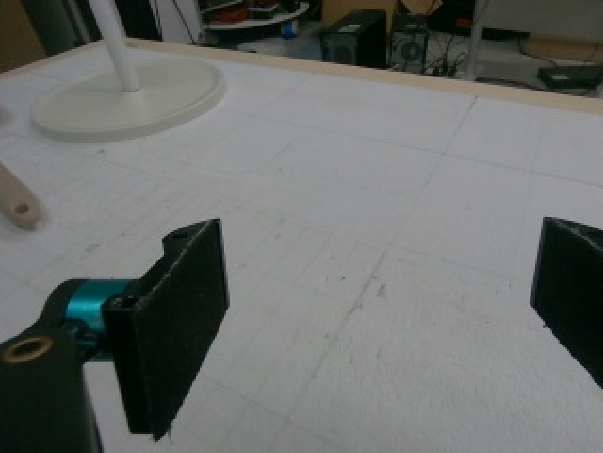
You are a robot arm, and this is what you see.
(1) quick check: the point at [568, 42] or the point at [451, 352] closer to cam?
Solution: the point at [451, 352]
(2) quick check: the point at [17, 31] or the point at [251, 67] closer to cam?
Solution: the point at [251, 67]
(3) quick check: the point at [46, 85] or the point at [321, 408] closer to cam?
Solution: the point at [321, 408]
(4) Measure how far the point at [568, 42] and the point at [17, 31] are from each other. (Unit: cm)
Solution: 258.4 centimeters
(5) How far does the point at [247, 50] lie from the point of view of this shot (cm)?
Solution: 272.9 centimeters
